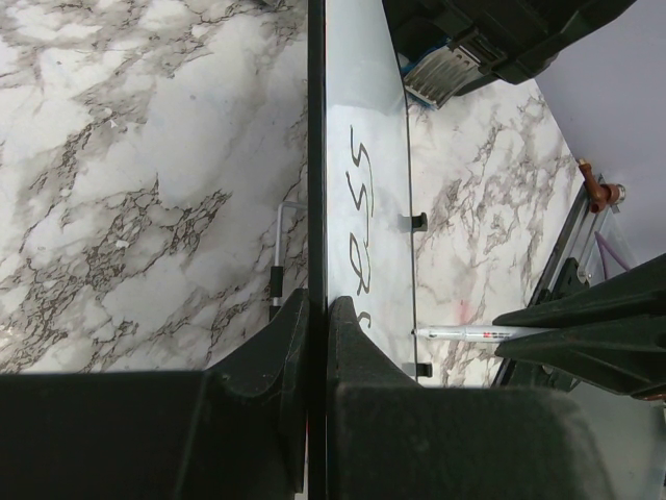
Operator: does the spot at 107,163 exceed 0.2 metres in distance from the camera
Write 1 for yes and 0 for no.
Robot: 1
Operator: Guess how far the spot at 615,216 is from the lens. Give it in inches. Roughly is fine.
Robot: approx. 30 inches
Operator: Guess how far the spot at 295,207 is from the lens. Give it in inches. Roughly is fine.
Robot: approx. 14 inches
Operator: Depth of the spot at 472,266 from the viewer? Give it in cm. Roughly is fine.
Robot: approx. 51 centimetres
